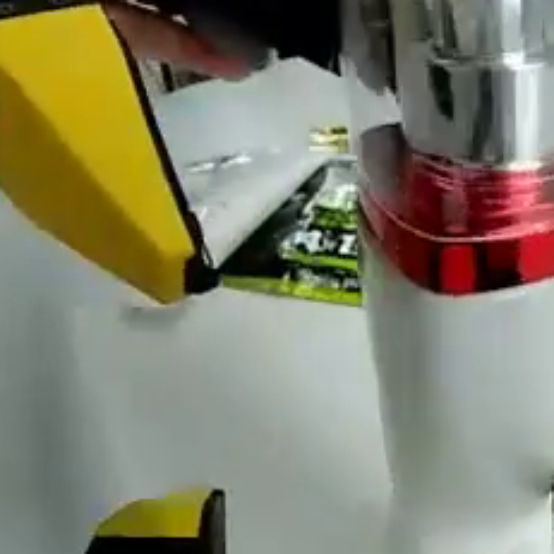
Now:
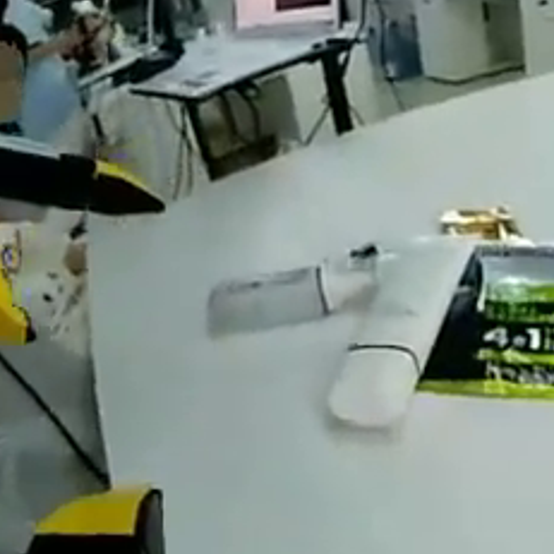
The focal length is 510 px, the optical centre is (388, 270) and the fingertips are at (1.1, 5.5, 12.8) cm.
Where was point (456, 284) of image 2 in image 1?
[293, 190]
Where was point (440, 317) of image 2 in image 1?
[259, 217]
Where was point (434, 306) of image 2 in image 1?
[249, 203]
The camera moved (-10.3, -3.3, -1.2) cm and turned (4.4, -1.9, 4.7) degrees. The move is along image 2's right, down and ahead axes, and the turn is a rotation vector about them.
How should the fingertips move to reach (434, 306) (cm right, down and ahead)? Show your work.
In image 1: (249, 203)
Lens distortion: small
With the camera's turn undone = (249, 203) rotated by (-4.4, 1.9, -4.7) degrees = (264, 254)
Parallax in x = 264 - 434 = -170 px
Pixels from centre = 264 - 388 = -124 px
Depth = (focal length * move right - pixels from centre * move ahead) / parallax = (510 * (-10.3) - (-124) * (-1.2)) / (-170) = (-5253 - 148.8) / (-170) = -5401.8 / (-170) = 31.8 cm
Right of the camera = (x - centre x) * depth / focal length = (434 - 388) * 31.8 / 510 = 2.9 cm
Down from the camera = (y - centre y) * depth / focal length = (306 - 270) * 31.8 / 510 = 2.2 cm
From the fingertips = (right, down, depth) - fingertips = (2.9, 2.2, 31.8) - (1.1, 5.5, 12.8) = (1.8, -3.3, 19.0) cm
Would the fingertips close on that exact spot? no
